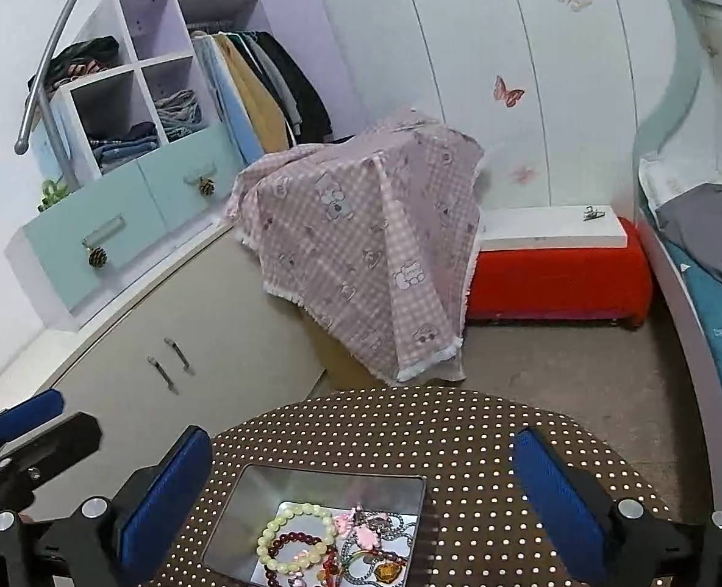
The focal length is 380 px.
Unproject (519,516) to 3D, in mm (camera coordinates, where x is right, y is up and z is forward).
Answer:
(117, -160, 222)

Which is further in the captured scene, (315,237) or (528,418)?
(315,237)

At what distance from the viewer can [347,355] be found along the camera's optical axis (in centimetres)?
127.0

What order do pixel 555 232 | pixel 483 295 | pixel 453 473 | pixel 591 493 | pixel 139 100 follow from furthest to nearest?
1. pixel 483 295
2. pixel 555 232
3. pixel 139 100
4. pixel 453 473
5. pixel 591 493

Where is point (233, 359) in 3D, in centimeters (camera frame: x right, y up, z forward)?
(-36.5, -18.3, 102.1)

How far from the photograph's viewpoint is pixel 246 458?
0.351m

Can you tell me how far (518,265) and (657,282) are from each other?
0.588 metres

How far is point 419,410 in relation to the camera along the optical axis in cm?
34.4

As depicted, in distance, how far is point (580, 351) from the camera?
1.197m

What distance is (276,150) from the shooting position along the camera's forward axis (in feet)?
3.917

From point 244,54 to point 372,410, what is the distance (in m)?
1.284

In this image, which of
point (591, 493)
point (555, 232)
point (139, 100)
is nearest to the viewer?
point (591, 493)

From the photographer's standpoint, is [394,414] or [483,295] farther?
[483,295]

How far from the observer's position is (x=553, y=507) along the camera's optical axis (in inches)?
2.97

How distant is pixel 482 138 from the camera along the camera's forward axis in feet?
4.503

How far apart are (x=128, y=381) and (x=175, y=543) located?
576 millimetres

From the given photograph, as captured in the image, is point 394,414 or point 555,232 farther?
point 555,232

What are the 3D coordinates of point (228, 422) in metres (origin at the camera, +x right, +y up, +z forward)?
(-0.381, -0.365, 0.990)

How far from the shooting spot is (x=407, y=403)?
35.8 cm

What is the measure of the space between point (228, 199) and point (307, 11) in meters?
0.878

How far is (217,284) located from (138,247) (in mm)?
245

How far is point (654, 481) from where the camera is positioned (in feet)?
2.275

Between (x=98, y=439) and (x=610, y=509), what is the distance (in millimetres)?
185
